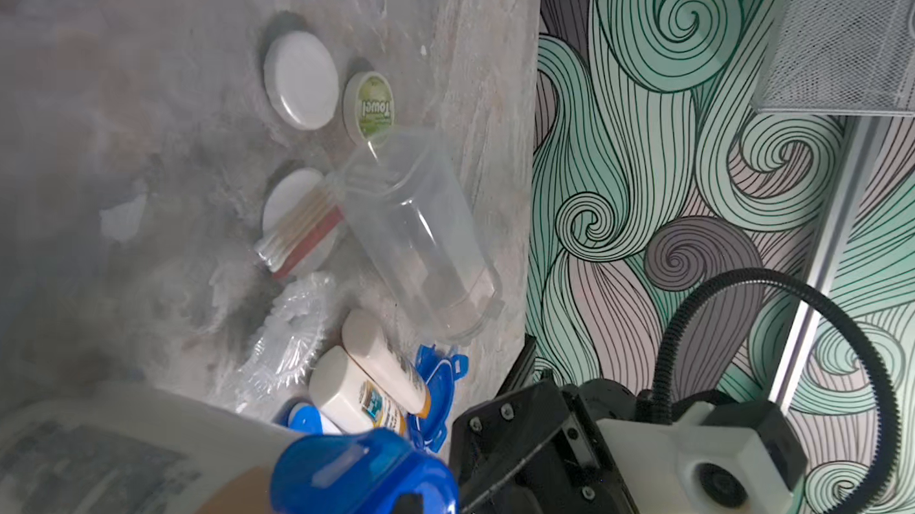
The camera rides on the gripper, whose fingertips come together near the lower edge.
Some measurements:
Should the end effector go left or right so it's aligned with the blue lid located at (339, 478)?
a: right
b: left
b

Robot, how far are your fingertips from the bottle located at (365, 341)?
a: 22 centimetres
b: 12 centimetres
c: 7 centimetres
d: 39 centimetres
a

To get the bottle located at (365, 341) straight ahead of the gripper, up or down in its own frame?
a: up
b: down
b

